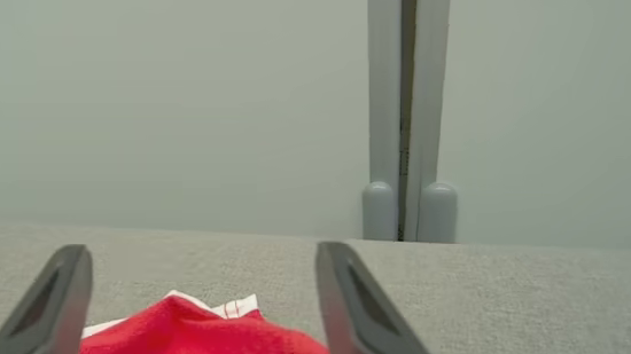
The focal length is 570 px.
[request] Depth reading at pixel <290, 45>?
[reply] That's 694 mm.
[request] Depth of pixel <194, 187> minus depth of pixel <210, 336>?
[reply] Estimated 542 mm.
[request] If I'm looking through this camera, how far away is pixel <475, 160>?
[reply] That's 715 mm.
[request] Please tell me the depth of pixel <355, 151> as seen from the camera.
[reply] It's about 740 mm away.
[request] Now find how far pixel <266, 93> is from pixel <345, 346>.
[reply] About 650 mm, straight-line.
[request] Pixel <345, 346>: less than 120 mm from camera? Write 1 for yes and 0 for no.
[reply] 1
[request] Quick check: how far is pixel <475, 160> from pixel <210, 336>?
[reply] I get 521 mm.
